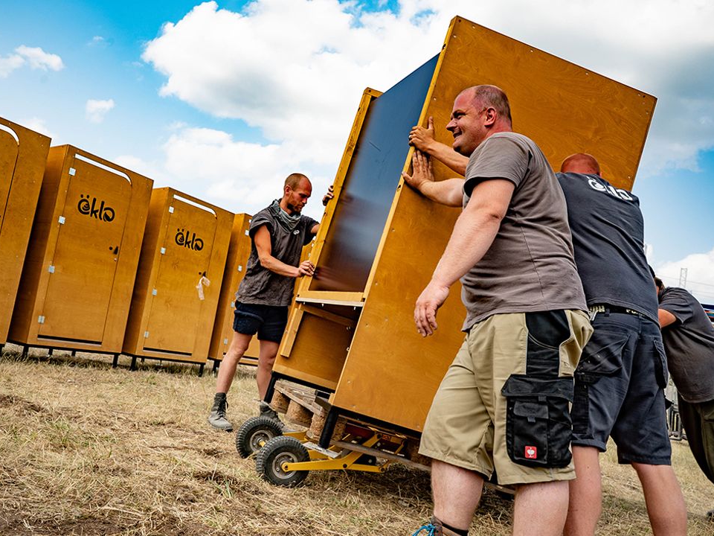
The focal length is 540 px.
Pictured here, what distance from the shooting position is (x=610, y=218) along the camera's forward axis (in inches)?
87.8

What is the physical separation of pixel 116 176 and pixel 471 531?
548 cm

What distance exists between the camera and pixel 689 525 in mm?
3435

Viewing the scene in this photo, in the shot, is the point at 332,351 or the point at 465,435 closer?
the point at 465,435

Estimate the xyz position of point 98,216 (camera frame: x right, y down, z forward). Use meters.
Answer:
(-3.02, -0.60, 6.04)

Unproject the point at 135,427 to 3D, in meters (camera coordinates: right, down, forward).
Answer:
(-1.42, 1.03, 3.34)

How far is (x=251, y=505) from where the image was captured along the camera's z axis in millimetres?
2239

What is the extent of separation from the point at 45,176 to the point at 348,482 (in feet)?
16.3

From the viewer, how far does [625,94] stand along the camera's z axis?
2944mm

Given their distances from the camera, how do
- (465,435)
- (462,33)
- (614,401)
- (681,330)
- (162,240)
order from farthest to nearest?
1. (162,240)
2. (681,330)
3. (462,33)
4. (614,401)
5. (465,435)

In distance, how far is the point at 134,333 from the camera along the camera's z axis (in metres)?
6.63

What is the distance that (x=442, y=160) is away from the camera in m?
2.42

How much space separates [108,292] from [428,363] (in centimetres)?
494

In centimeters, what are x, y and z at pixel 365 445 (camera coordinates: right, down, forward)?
(4, 93, 283)

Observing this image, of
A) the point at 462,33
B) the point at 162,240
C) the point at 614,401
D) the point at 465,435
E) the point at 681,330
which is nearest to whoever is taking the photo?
the point at 465,435

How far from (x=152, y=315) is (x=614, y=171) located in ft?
18.4

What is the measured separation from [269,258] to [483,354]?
7.51 ft

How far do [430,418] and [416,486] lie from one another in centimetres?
185

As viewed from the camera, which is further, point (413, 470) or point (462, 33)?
point (413, 470)

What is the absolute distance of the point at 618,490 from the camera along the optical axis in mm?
4578

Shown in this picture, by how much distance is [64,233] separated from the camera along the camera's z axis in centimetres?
570

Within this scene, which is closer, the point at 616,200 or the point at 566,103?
the point at 616,200

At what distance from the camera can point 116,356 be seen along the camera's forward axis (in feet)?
21.5
